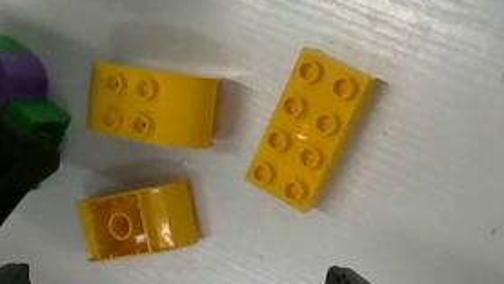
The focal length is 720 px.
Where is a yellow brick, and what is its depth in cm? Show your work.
Location: (326, 95)
Edges: (277, 197), (341, 63)
Size in the image = √((341 − 277)² + (197 − 63)²) = 148 px
Real size ≈ 6.3 cm
Depth = focal length × real size / size in the image = 720 × 6.3 / 148 = 30.6 cm
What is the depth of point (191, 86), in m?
0.31
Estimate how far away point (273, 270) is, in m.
0.34
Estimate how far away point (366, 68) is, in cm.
30.4
